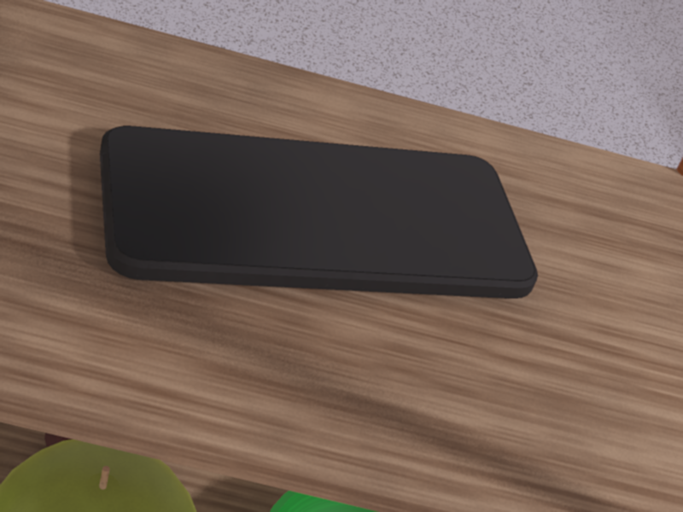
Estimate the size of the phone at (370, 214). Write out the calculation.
Physical span ≈ 14.1 cm
Edge pixels: (102, 201), (517, 222)
Span in the image = √((517 - 102)² + (222 - 201)²) = 416 px
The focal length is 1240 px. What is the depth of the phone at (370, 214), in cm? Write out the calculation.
Depth = focal length × physical span / span in the image = 1240 × 14.1 / 416 = 42.0 cm
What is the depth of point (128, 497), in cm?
43.7
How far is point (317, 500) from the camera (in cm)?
52.5
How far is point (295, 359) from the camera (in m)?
0.368
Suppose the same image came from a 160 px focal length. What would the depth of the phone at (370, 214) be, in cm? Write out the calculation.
Depth = focal length × physical span / span in the image = 160 × 14.1 / 416 = 5.4 cm
